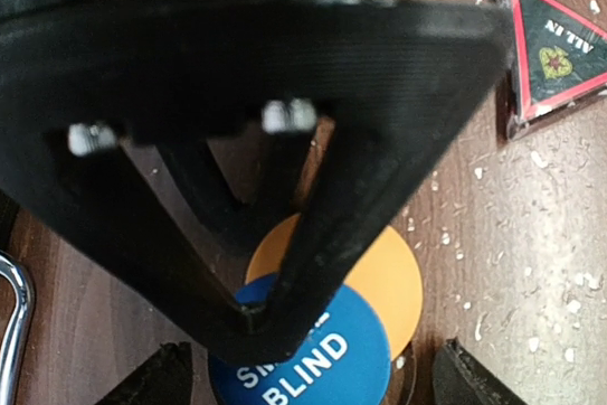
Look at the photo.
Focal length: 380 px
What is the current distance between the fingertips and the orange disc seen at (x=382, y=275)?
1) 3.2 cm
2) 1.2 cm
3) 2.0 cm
1)
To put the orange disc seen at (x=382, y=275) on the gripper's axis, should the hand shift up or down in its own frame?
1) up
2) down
1)
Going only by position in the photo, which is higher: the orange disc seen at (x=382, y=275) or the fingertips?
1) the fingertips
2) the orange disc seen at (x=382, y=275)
2)
